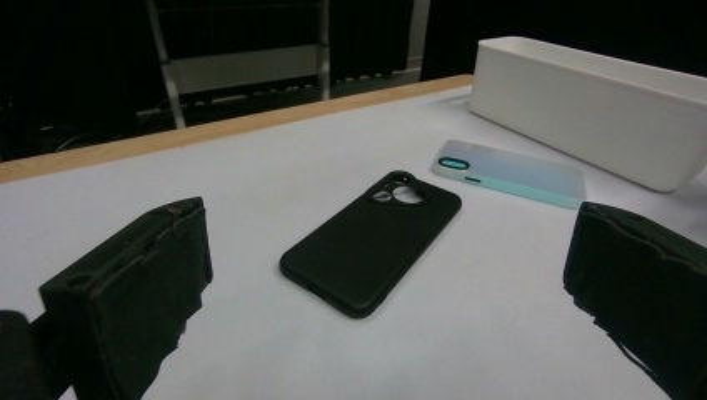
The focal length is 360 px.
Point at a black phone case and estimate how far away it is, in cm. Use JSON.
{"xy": [372, 242], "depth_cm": 27.4}
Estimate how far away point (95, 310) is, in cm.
5.5
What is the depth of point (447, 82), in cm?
68.4
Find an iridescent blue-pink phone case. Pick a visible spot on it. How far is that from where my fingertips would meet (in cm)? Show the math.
Where the fingertips would meet: at (385, 206), depth ≈ 11.2 cm
Iridescent blue-pink phone case: at (507, 172), depth ≈ 38.1 cm
Forward = object depth - fingertip depth = 38.1 - 11.2 = 26.9 cm
Right of the fingertips ≈ 15.3 cm
Down from the fingertips ≈ -3.2 cm
Total distance = √(forward² + right² + down²) = √(26.9² + 15.3² + (-3.2)²) = 31.1 cm
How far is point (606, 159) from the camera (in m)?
0.39
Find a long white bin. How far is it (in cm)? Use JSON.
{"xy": [592, 104], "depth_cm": 38.1}
